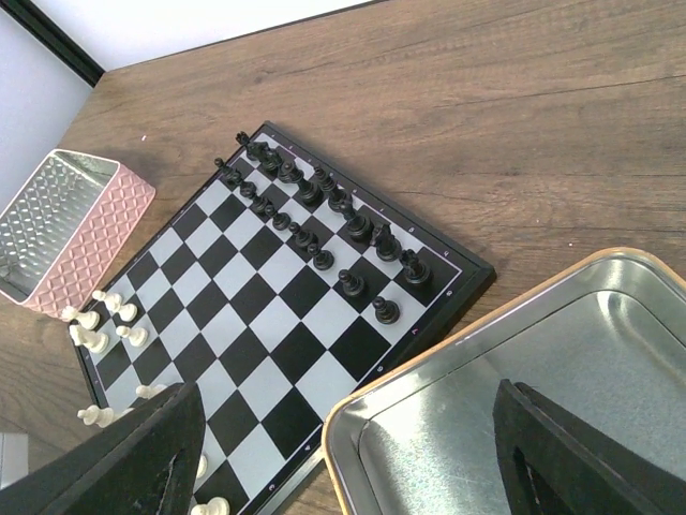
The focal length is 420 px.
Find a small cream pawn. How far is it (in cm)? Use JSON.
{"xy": [136, 335], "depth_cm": 34.4}
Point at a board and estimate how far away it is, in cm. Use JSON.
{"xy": [241, 317], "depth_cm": 31.9}
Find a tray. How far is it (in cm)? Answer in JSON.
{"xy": [594, 338], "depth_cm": 23.0}
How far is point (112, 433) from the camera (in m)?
0.068
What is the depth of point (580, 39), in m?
0.329
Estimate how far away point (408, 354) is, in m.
0.254
